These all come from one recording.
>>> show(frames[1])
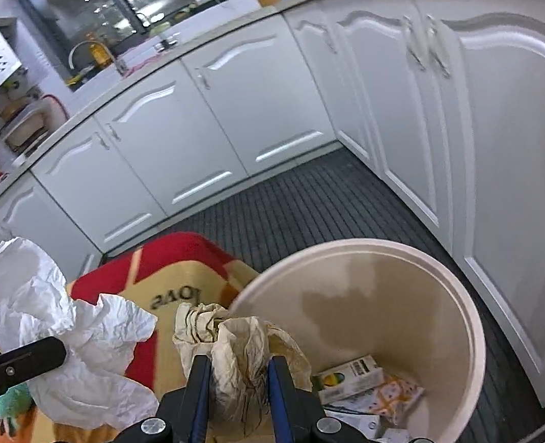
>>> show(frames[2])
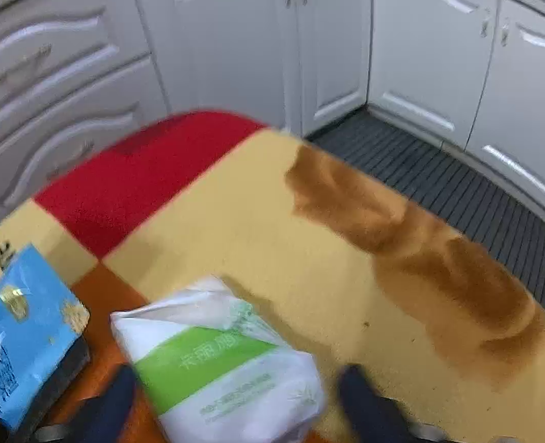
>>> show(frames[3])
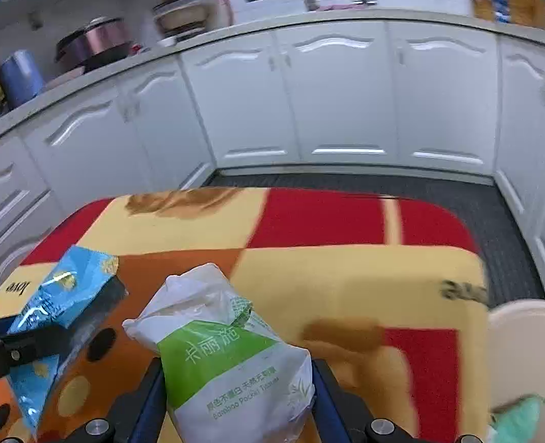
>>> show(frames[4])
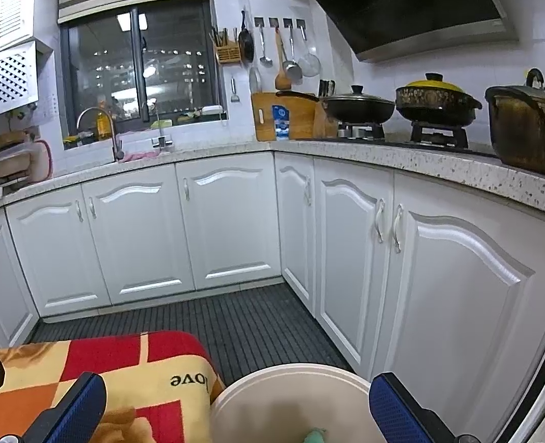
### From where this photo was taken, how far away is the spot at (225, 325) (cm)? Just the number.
133

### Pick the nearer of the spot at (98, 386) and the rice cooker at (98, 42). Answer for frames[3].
spot at (98, 386)

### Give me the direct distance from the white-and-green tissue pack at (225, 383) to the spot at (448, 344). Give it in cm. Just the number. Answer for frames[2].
9

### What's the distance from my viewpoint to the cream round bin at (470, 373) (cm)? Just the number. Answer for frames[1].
19

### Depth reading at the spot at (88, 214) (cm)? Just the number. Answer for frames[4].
132

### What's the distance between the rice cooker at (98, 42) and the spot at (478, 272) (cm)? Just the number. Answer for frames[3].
136

